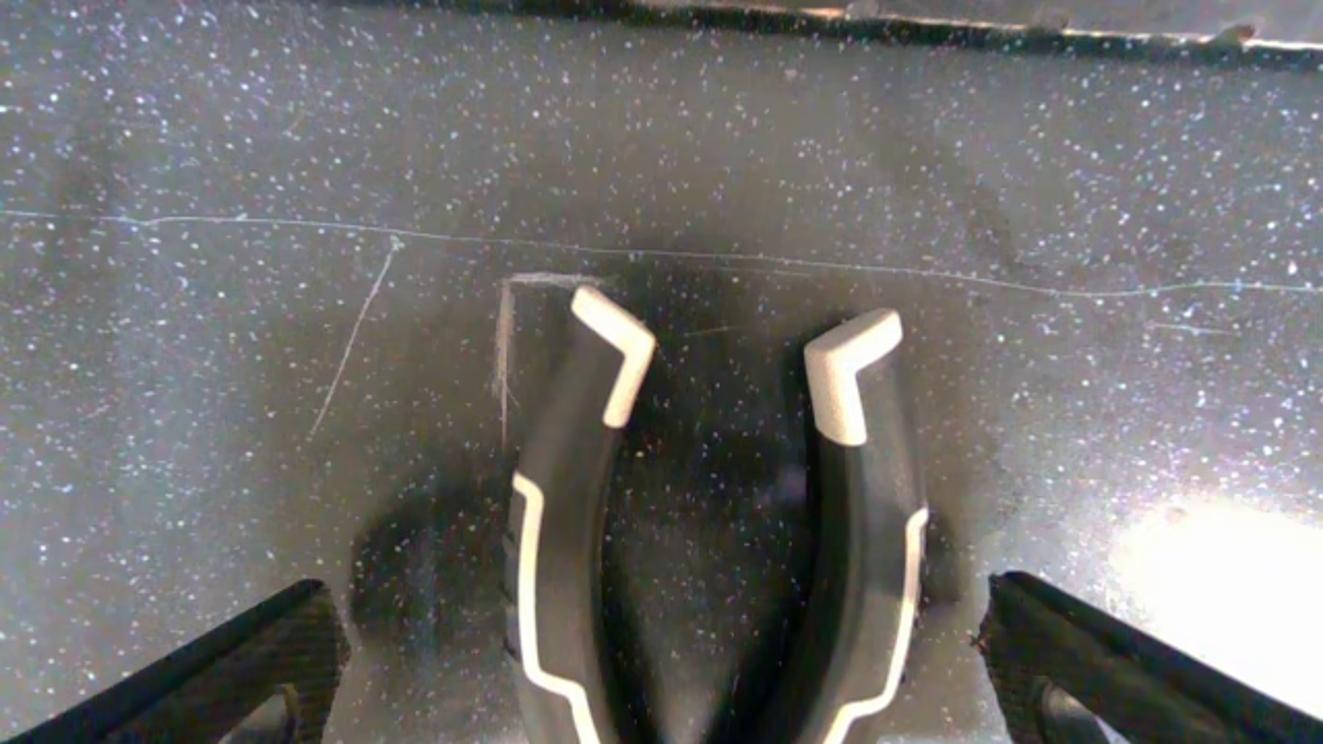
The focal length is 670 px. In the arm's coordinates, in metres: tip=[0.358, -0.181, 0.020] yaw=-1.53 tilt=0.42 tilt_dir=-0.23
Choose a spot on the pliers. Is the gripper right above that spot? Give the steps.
Pliers: at (569, 515)
Where the gripper would land: (645, 604)
Offset right in the picture ≈ -0.010 m
Offset up in the picture ≈ 0.018 m
Picture right, in the arm's axes = (cos(yaw), sin(yaw)) = (cos(-1.53), sin(-1.53)) = (0.041, -0.999)
Picture up, in the arm's axes = (-sin(yaw), cos(yaw)) = (0.999, 0.041)
Move = offset right · picture right + offset up · picture up = -0.010 · (0.041, -0.999) + 0.018 · (0.999, 0.041) = (0.018, 0.011) m
Goal = tip + move = (0.358, -0.181) + (0.018, 0.011) = (0.376, -0.170) m
Distance to move = √(0.018² + 0.011²) = 0.021 m
Lined up (within 0.02 m)? 0.021 ≥ 0.02, so no
